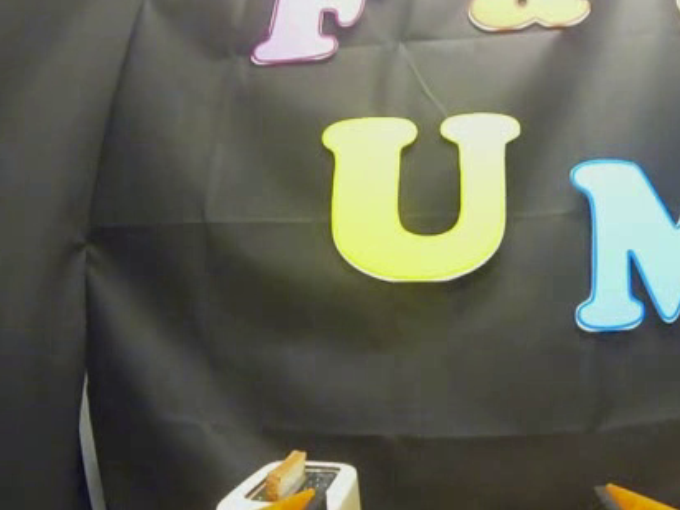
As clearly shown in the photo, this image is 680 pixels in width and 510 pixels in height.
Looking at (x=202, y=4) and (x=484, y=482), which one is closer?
(x=484, y=482)

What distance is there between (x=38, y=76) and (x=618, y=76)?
1075 mm

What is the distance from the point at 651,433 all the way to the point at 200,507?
29.68 inches

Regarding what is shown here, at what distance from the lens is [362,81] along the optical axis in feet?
3.036

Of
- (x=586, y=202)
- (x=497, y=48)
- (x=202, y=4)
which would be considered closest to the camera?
(x=586, y=202)

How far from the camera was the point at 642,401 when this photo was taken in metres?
0.690

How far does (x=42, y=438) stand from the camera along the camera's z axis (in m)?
0.772

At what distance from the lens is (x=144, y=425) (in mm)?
862

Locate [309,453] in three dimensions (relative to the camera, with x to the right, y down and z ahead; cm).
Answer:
(-5.9, 34.7, 78.9)

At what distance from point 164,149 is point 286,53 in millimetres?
309

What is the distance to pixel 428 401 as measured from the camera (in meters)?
0.763

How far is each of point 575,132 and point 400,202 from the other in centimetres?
32.2

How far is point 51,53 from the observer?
2.933 feet

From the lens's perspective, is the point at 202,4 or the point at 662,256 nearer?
the point at 662,256

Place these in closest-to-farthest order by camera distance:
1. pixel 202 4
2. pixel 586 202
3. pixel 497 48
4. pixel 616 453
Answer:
pixel 616 453 < pixel 586 202 < pixel 497 48 < pixel 202 4

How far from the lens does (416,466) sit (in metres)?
0.746

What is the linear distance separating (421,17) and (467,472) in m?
0.926

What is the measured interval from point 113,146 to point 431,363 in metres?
0.777

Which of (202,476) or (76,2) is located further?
(76,2)

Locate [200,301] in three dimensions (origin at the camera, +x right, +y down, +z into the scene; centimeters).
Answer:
(-23.6, 8.4, 88.4)

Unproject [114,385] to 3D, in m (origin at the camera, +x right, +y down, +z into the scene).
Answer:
(-0.415, 0.254, 0.888)

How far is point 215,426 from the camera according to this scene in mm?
833

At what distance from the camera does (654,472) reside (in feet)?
2.163
